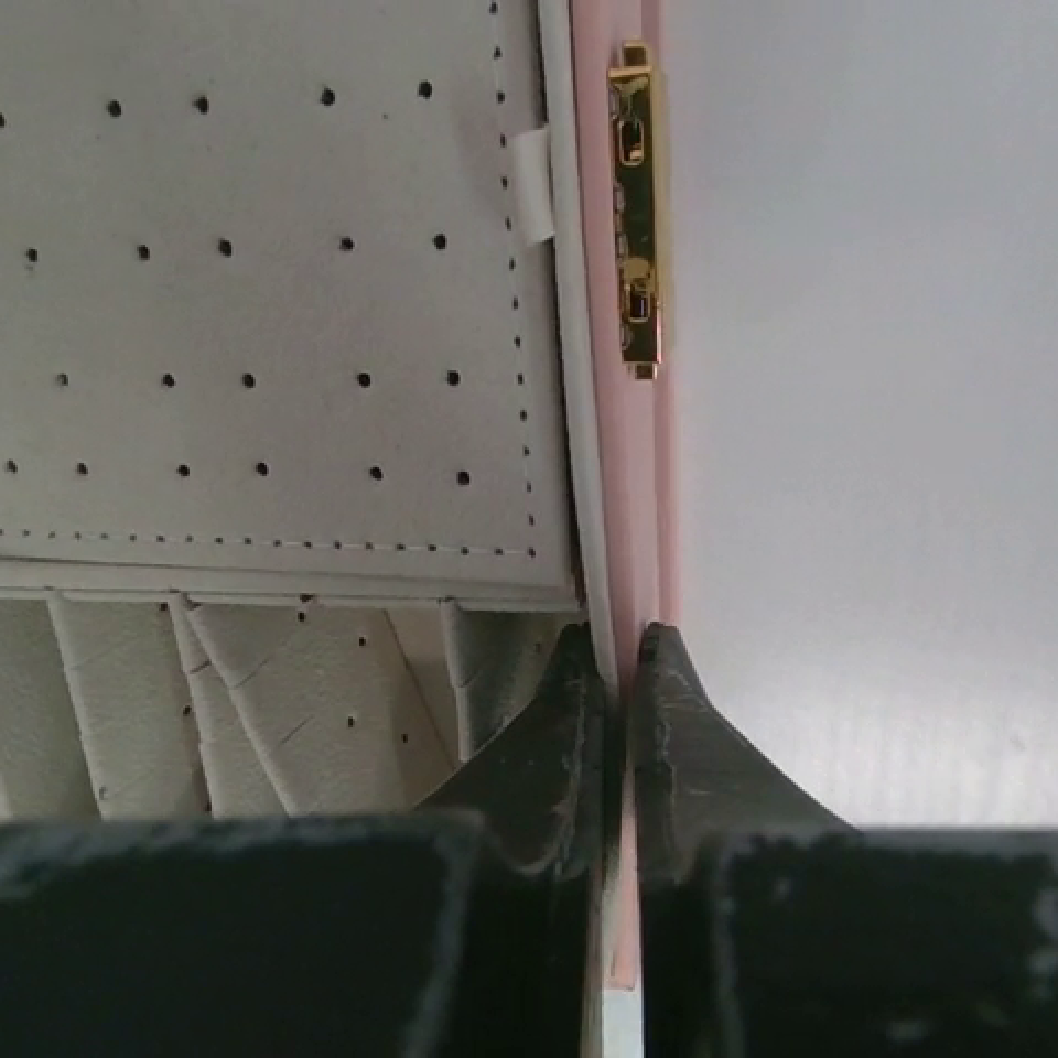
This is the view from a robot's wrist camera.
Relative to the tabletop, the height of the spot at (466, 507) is 7.6 cm.
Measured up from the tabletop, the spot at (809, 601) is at 0.0 cm.
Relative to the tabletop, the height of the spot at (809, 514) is 0.0 cm.
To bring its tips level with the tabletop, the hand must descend 5.5 cm.
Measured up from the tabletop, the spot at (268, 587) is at 7.7 cm.
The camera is 18.7 cm above the tabletop.
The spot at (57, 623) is 7.3 cm above the tabletop.
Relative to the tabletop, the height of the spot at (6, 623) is 7.2 cm.
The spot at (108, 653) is 7.1 cm above the tabletop.
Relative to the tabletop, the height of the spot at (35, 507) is 7.7 cm.
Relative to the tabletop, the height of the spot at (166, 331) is 7.7 cm.
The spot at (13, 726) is 7.3 cm above the tabletop.
